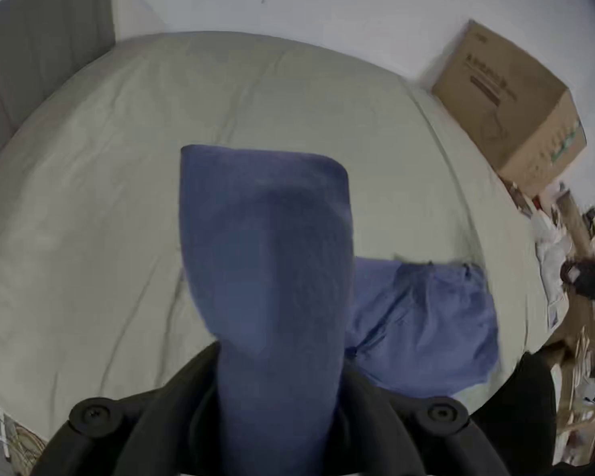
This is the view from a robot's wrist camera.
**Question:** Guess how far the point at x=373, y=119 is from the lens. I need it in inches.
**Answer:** 18.6

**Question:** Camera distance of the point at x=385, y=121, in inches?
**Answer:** 19.1

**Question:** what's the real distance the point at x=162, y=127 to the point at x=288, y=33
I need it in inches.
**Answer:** 30.1

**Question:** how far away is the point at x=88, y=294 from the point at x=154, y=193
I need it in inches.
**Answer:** 5.6

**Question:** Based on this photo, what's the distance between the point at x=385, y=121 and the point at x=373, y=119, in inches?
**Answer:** 1.5

